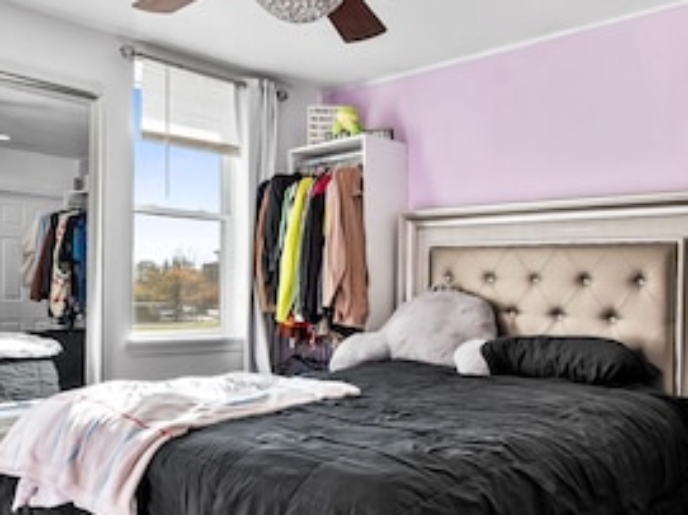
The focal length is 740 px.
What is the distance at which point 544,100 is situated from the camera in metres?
3.54

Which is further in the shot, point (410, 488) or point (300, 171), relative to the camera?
point (300, 171)

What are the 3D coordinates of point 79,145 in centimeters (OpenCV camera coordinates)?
(-118, -48, 340)

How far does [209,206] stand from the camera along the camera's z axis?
405 cm

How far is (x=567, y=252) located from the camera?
10.5 ft

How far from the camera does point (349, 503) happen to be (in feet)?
4.06

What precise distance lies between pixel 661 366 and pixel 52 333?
2547 mm

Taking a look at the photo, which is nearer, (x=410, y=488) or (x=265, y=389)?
(x=410, y=488)

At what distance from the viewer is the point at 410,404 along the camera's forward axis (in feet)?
7.10

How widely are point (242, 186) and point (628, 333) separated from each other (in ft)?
7.16

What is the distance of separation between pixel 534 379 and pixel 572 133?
48.9 inches

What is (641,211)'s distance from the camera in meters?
3.04

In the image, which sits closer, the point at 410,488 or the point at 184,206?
the point at 410,488

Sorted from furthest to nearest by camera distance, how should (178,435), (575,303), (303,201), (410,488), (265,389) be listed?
(303,201), (575,303), (265,389), (178,435), (410,488)

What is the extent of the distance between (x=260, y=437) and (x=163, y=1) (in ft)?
4.79

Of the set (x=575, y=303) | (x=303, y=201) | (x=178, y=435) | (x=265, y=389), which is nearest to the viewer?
(x=178, y=435)

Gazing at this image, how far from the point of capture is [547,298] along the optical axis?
3.21m

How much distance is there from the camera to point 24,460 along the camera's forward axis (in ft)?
6.14

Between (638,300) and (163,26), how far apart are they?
2358mm

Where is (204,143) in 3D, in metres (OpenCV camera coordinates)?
(-0.73, -0.58, 4.00)

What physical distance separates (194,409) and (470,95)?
2522 millimetres

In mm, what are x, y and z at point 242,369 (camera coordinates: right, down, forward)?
(-557, 623, 4020)

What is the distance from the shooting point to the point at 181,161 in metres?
3.89
